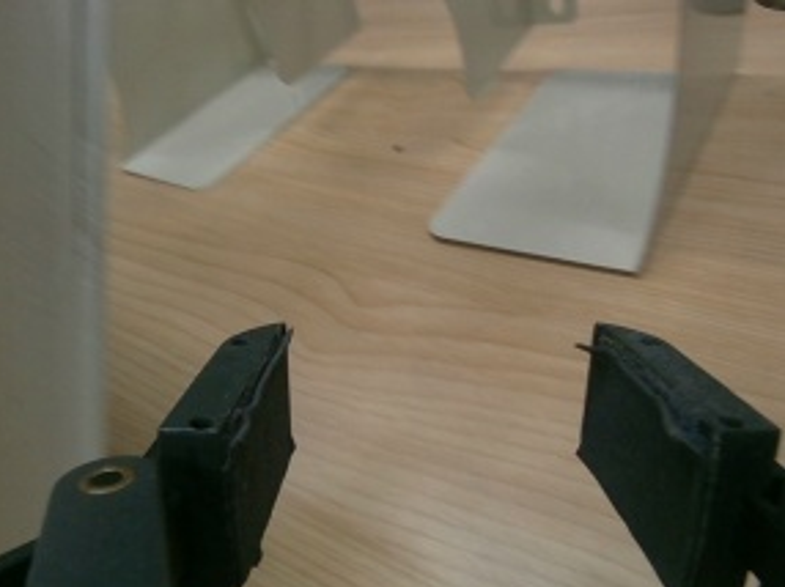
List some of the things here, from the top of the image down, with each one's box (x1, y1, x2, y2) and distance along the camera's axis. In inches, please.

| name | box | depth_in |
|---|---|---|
| white metal bookend | [431, 0, 744, 272] | 9.3 |
| white metal bookend | [113, 0, 360, 189] | 15.4 |
| white panel | [110, 0, 263, 154] | 14.6 |
| white panel | [124, 66, 346, 189] | 13.8 |

